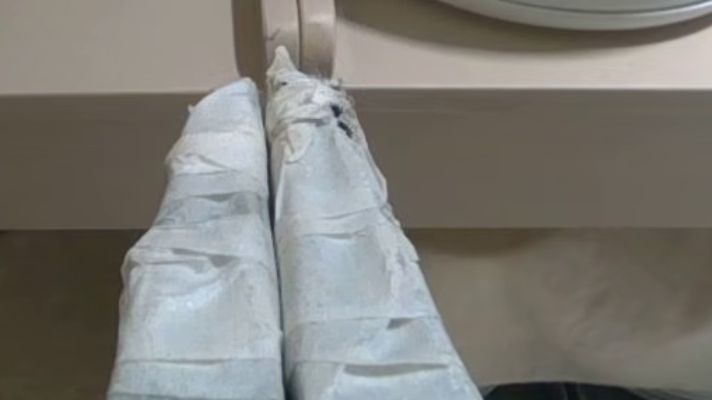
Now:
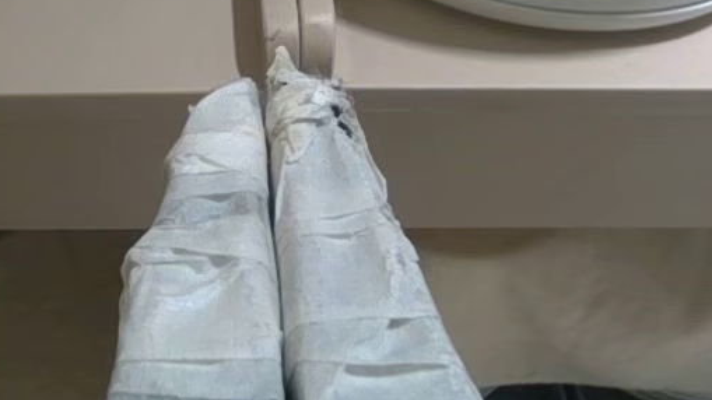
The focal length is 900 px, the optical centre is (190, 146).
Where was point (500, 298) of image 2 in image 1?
[501, 297]
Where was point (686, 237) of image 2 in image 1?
[687, 235]
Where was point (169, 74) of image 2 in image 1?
[170, 75]
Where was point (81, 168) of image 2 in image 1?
[80, 168]
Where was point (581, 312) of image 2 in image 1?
[582, 311]
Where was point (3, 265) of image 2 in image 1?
[2, 263]
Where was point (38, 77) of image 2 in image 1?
[36, 77]
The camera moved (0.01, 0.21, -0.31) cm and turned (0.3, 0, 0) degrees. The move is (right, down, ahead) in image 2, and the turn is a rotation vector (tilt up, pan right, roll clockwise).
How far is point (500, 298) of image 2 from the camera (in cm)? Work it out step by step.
Match in image 1: (501, 297)
Lens distortion: small
Corrected for the turn = (501, 297) rotated by (-0.3, 0, 0) degrees = (501, 302)
Disparity in y = 302 - 298 = 4 px, too small to triangulate
Depth ≈ 63.9 cm
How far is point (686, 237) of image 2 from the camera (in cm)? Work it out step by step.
Match in image 1: (687, 235)
Lens distortion: small
Corrected for the turn = (687, 235) rotated by (-0.3, 0, 0) degrees = (687, 240)
Disparity in y = 240 - 237 = 3 px, too small to triangulate
Depth ≈ 63.3 cm
